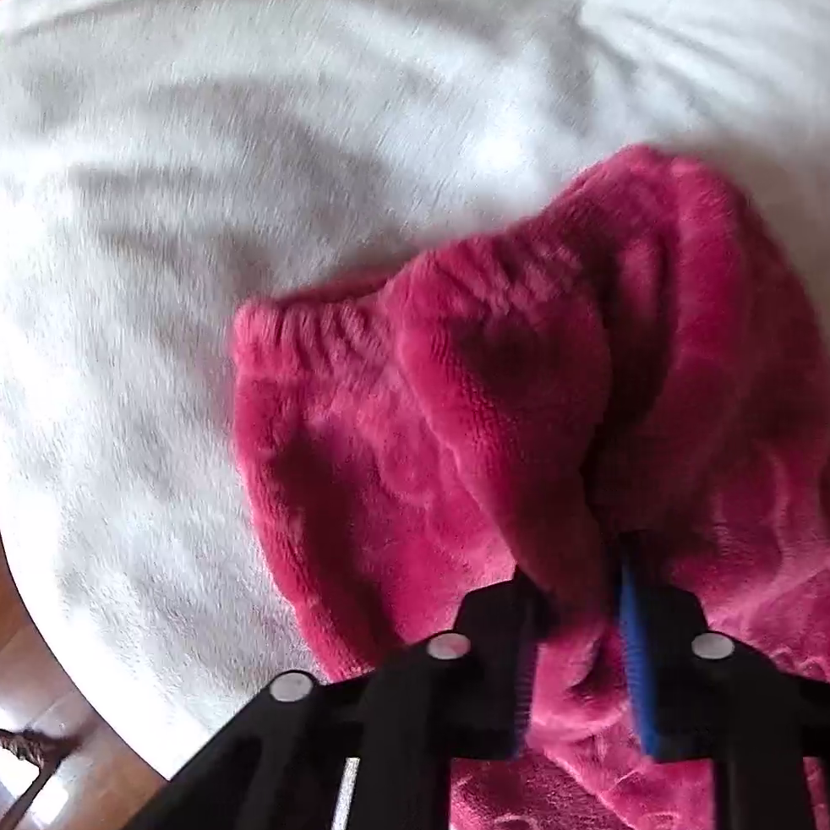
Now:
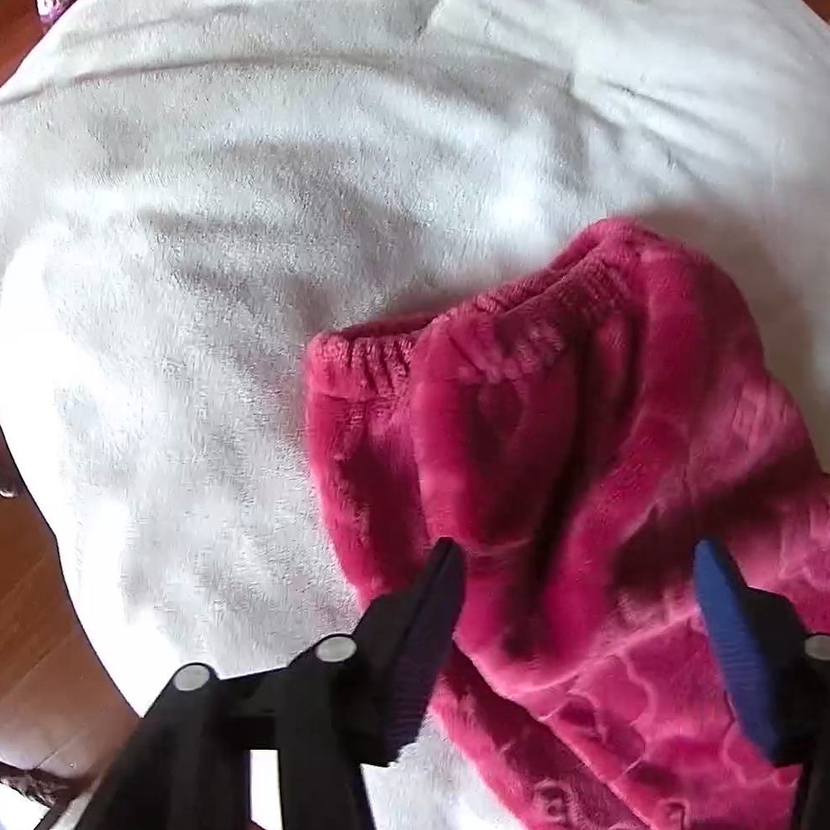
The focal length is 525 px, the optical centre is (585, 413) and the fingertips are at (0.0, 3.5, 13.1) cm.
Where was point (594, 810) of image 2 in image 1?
out of view
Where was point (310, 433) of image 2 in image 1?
[237, 423]
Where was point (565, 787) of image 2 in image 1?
[530, 820]
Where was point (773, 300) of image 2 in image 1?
[809, 262]
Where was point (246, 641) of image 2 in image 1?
[179, 652]
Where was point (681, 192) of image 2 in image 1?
[704, 135]
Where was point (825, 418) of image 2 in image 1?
out of view
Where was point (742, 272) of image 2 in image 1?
[778, 223]
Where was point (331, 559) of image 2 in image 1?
[265, 568]
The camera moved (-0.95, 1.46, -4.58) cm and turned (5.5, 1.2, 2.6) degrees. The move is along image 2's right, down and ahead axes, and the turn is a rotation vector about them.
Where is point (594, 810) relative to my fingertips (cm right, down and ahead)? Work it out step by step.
In image 1: out of view, so can't triangulate
Depth by eye ~ 20.0 cm
Right of the camera ~ 0.4 cm
Down from the camera ~ 19.2 cm
From the fingertips = (right, down, depth) - fingertips = (0.4, 19.2, 20.0) - (0.0, 3.5, 13.1) = (0.4, 15.7, 6.9) cm
Is that point where the fingertips would close? no
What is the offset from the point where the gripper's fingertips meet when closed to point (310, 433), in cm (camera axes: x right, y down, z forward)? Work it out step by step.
In image 1: (237, 423)
Lens distortion: too large to triangulate
Depth by eye ~ 19.7 cm
Right of the camera ~ -11.5 cm
Down from the camera ~ 0.8 cm
From the fingertips = (right, down, depth) - fingertips = (-11.5, 0.8, 19.7) - (0.0, 3.5, 13.1) = (-11.5, -2.7, 6.6) cm
Is that point where the fingertips would close? no
